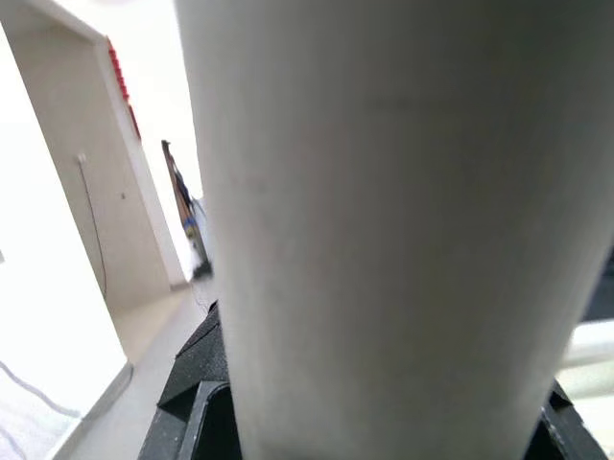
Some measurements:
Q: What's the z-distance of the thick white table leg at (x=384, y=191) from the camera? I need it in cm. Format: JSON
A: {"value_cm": 4.8}
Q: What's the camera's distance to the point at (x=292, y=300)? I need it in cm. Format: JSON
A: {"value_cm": 5.5}
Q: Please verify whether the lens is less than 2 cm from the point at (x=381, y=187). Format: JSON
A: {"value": false}
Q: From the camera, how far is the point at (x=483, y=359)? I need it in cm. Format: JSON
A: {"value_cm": 5.6}
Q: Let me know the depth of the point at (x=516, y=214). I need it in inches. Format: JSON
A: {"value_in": 1.9}
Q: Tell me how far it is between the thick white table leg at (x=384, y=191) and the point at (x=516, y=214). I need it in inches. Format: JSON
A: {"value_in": 0.7}
